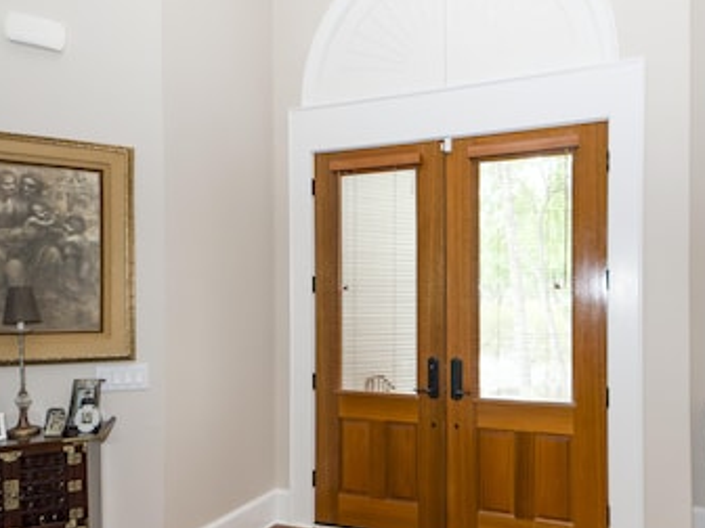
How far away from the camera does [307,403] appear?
12.2 feet

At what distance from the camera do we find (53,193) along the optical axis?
3.00 meters

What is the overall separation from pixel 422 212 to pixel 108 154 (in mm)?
1717

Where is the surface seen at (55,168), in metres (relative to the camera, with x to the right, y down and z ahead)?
(-1.42, -0.46, 3.01)

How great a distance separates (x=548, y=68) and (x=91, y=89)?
2.44 meters

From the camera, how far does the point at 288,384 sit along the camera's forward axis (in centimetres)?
380

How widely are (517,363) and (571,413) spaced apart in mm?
417

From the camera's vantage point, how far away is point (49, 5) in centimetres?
306

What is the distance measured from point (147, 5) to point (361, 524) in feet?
10.8

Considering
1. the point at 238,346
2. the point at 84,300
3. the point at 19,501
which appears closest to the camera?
the point at 19,501

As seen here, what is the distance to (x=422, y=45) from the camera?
3411 mm

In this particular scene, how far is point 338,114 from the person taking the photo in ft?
12.0

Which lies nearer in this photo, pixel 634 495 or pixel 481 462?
pixel 634 495

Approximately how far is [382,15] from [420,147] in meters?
0.93

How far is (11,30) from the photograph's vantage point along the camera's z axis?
2944mm

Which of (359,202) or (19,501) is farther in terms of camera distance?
(359,202)

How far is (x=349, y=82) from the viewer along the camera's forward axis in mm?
3669

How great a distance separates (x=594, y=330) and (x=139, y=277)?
8.17ft

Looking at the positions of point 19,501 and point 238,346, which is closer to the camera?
point 19,501

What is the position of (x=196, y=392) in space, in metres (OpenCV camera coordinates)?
(-0.86, 0.76, 3.30)

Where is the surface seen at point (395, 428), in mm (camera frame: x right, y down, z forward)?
(305, 1059, 3392)

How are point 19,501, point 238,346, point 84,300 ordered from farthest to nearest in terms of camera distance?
point 238,346 > point 84,300 > point 19,501

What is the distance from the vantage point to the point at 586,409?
2.79 metres
